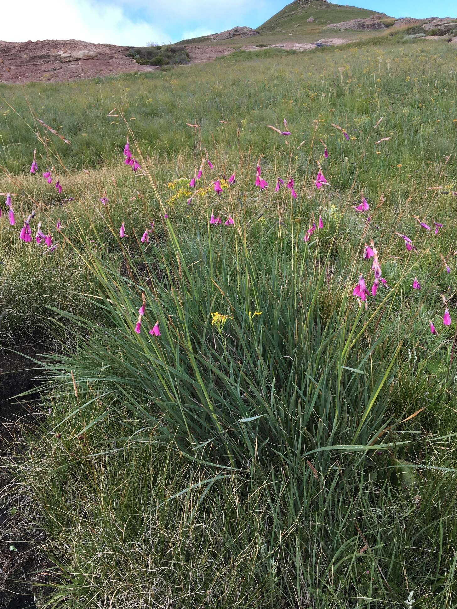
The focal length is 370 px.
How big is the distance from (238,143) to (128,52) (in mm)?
28612

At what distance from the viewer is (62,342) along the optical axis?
90.2 inches

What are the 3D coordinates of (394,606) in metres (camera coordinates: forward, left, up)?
(1.06, -0.48, -0.87)

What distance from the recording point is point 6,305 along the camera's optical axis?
7.61 feet

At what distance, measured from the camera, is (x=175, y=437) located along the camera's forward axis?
1.49 meters

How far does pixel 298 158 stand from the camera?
4777mm

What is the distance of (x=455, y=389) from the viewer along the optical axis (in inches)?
63.5

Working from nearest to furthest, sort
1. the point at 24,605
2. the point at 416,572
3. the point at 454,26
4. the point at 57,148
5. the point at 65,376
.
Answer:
the point at 416,572 → the point at 24,605 → the point at 65,376 → the point at 57,148 → the point at 454,26

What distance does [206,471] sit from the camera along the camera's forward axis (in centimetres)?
140

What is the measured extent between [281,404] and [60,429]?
1.04m

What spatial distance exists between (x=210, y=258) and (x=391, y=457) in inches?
45.9

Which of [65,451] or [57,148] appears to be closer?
[65,451]

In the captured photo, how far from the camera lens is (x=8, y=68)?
77.5 inches

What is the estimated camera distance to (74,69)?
2134 cm

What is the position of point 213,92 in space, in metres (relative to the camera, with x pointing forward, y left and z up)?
(10.36, 0.43, 6.07)

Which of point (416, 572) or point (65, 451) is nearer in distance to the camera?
point (416, 572)

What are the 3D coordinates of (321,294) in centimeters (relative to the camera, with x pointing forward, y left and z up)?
(195, -50, 5)

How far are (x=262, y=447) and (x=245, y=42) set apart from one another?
52.2 meters

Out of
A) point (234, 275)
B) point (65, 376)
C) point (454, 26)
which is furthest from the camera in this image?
point (454, 26)

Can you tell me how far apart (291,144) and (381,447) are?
4818 millimetres

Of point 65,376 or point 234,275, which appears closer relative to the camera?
point 65,376

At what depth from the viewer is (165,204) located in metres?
3.46

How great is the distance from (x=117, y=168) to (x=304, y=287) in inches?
156
